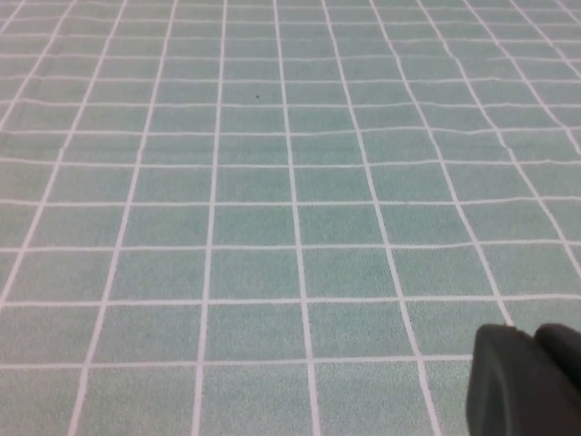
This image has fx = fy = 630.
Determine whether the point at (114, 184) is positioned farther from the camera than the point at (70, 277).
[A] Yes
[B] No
[A] Yes
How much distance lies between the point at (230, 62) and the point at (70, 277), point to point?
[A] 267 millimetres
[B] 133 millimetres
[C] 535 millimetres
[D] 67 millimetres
[A] 267 millimetres
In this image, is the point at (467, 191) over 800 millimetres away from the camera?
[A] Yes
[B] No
[B] No
